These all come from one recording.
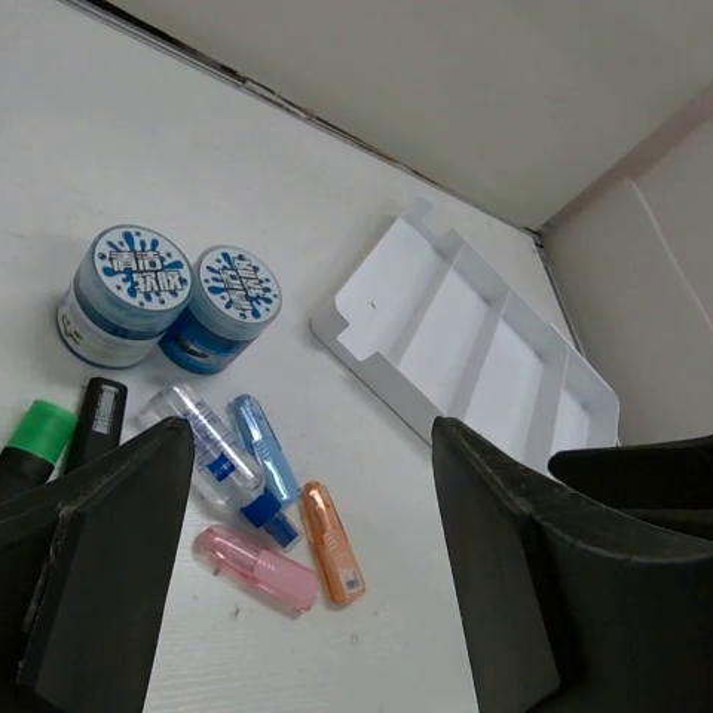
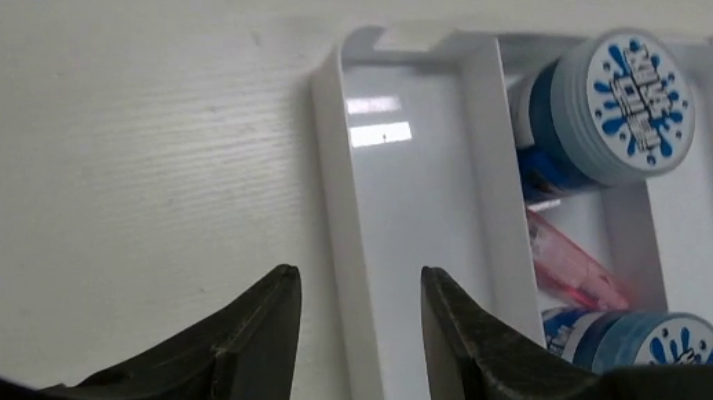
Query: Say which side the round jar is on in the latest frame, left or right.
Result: right
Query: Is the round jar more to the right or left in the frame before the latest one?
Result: left
